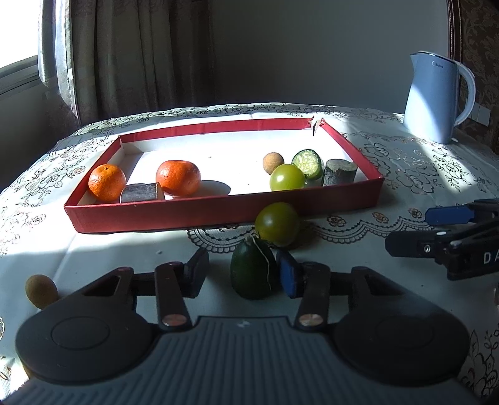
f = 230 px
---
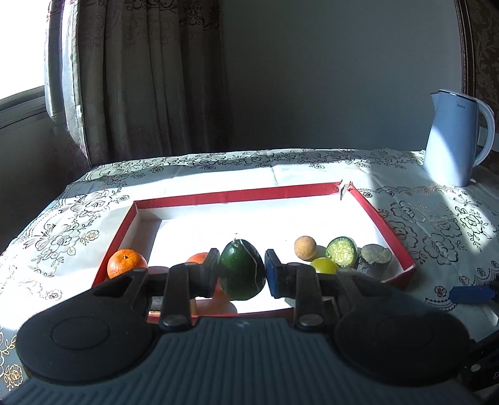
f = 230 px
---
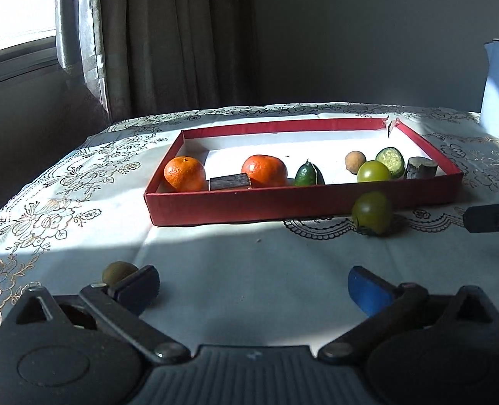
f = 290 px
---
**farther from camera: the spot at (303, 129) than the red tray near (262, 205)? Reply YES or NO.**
YES

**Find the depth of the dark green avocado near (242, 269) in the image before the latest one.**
0.131 meters

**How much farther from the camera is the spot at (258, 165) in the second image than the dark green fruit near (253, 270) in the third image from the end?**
0.362 meters

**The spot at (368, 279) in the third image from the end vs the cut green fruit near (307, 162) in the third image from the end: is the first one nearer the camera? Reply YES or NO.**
YES

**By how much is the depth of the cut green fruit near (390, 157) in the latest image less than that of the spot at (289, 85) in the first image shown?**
0.864 meters

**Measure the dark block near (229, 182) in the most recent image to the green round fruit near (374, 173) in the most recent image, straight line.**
0.138 meters

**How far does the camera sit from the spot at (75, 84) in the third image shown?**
0.628 meters

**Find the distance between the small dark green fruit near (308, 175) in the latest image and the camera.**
0.248 meters

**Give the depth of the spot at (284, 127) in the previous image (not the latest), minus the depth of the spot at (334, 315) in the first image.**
1.080 meters

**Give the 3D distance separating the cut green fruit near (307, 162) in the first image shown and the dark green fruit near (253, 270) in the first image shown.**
0.144 meters

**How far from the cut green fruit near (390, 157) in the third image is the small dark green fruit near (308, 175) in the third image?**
0.104 meters

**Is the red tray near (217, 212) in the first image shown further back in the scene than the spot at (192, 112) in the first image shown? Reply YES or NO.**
NO

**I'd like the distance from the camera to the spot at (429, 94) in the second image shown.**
0.883 meters

